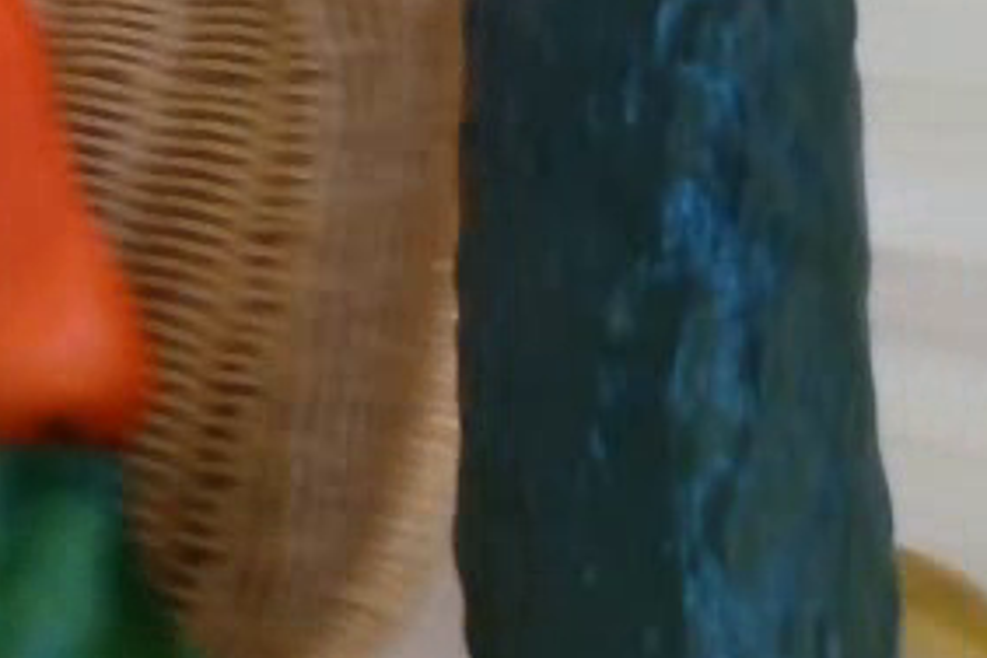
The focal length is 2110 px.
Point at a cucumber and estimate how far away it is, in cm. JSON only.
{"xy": [677, 537], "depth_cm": 14.7}
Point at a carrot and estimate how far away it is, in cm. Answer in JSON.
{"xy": [36, 320], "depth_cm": 41.2}
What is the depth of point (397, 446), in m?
0.40
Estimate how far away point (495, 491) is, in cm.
15.9
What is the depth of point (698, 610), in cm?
14.6
